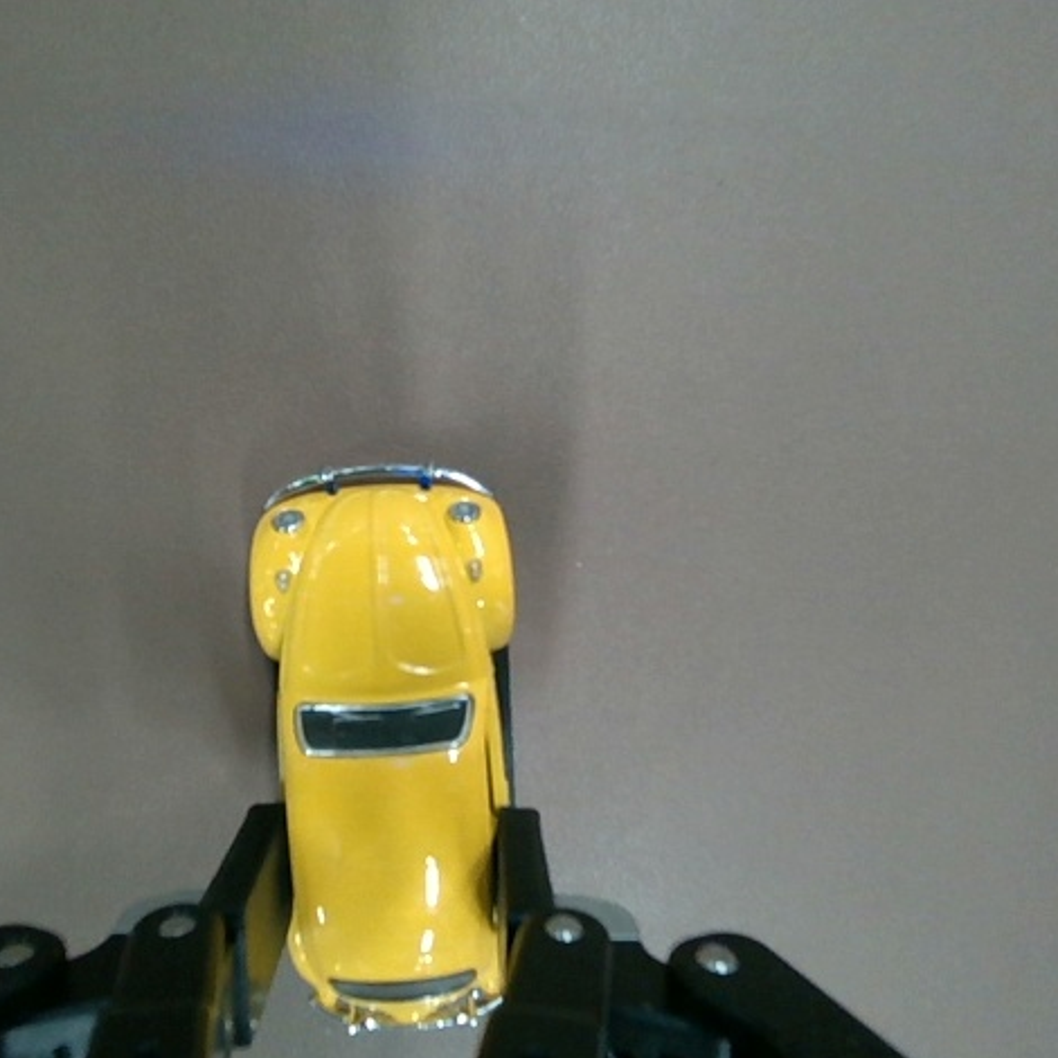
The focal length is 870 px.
(1) Jaw opening for the car at [383, 741]? Tell me briefly.
Solution: Looks like 0.039 m.
(2) From the image, estimate how long the car at [383, 741] really is. Tell me briefly.
Solution: 0.096 m or so.
(3) If I'm looking through this camera, how far away is the car at [383, 741]? Tell me briefly.
Solution: I'd say 0.141 m.
